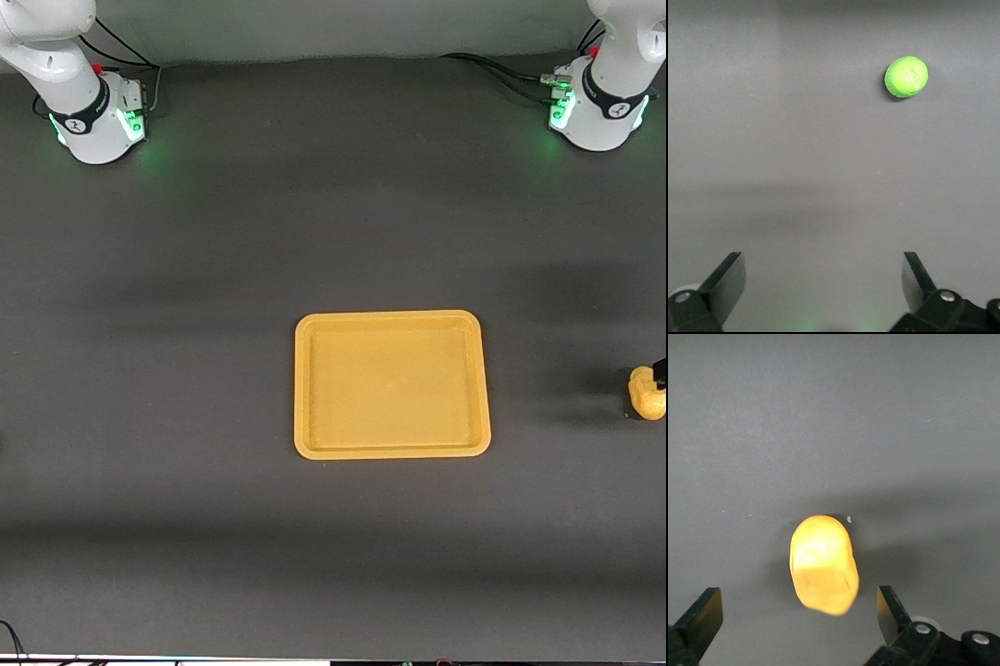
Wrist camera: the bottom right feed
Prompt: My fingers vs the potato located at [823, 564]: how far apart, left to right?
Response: right: 0.016 meters

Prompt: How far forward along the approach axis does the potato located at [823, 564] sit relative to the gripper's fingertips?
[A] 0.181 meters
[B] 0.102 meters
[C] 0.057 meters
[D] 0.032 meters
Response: [C]

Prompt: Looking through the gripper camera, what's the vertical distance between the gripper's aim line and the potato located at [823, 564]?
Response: up: 0.007 meters

